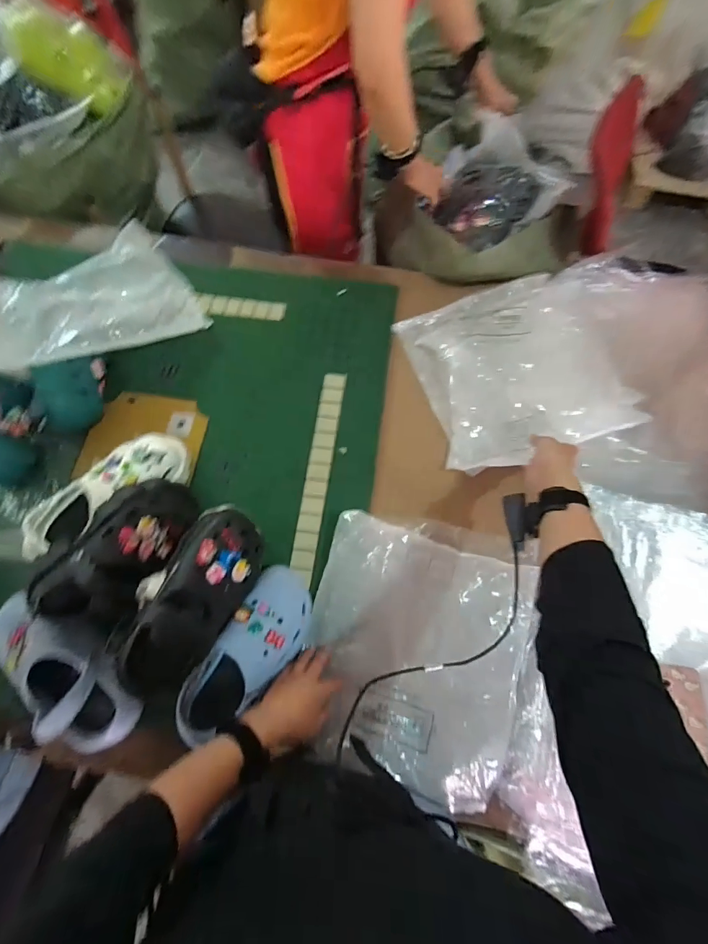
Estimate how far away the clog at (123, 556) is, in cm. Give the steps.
Endpoints: (159, 479), (67, 618)
True size: about 23.9 cm
Size in the image = sqrt((159 - 67)^2 + (618 - 479)^2) = 167 px
Focal length: about 400 px
Depth = focal length * true size / size in the image = 400 * 23.9 / 167 = 57.2 cm
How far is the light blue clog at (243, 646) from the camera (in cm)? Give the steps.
Endpoints: (304, 581), (187, 747)
True size: about 28.5 cm
Size in the image = sqrt((304 - 187)^2 + (747 - 581)^2) = 203 px
Depth = focal length * true size / size in the image = 400 * 28.5 / 203 = 56.2 cm
